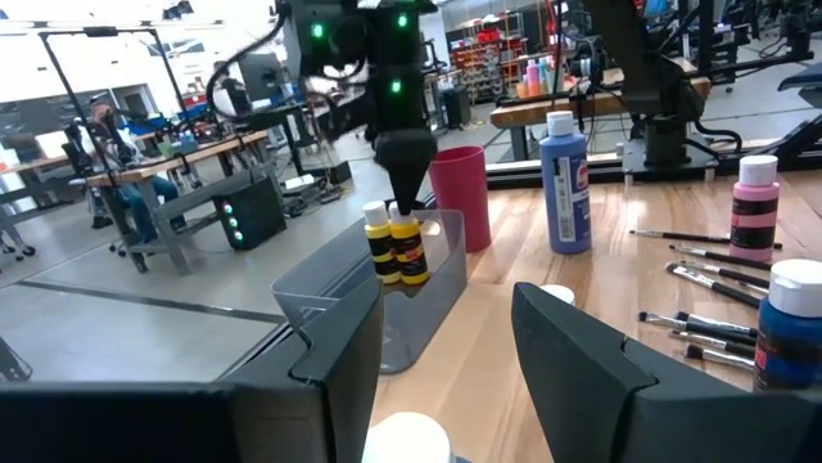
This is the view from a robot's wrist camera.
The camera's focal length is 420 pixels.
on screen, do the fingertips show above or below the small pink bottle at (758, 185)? below
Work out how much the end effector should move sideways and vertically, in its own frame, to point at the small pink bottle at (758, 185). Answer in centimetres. 30.3 cm to the right / 3.0 cm down
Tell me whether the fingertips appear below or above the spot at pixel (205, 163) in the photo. below
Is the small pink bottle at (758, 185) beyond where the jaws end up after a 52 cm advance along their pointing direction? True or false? false
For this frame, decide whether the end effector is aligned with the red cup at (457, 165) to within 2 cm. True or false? false
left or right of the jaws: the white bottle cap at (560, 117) right
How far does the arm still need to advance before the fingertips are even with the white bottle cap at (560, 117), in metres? 0.380 m
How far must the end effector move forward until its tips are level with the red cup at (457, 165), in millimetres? 412 mm
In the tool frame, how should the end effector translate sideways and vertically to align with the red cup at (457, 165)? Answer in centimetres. 4.2 cm to the right / 3.8 cm down
